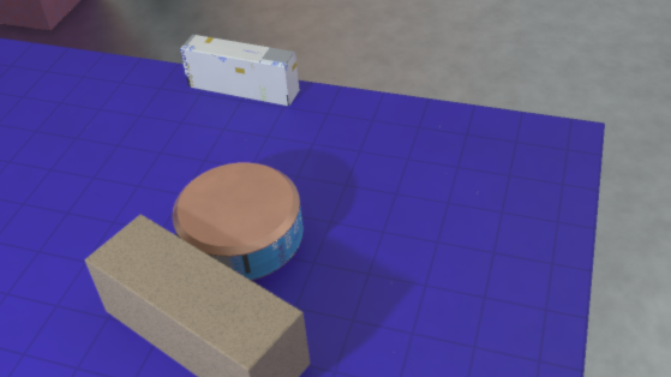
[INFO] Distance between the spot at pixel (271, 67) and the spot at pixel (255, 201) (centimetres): 14.6 cm
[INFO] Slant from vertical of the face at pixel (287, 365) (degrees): 0°
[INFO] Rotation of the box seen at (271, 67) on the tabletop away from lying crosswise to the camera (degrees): 20°
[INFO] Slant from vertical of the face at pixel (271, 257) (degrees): 0°
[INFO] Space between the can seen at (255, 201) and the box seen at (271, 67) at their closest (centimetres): 10.2 cm
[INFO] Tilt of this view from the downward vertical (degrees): 45°
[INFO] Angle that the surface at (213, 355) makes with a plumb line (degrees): 0°
